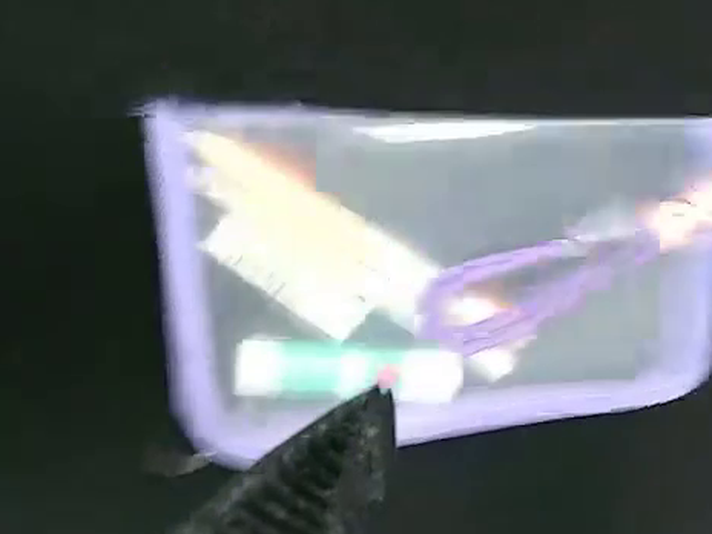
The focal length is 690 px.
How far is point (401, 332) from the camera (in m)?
0.28
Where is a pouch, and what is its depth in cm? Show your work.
Location: (433, 178)
Edge pixels: (453, 436), (462, 115)
Size in the image = √((462 − 453)² + (436 − 115)²) = 321 px
Physical size ≈ 13.4 cm
Distance = focal length × physical size / size in the image = 690 × 13.4 / 321 = 28.8 cm
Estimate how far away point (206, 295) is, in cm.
26.1
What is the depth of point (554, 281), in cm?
30.1
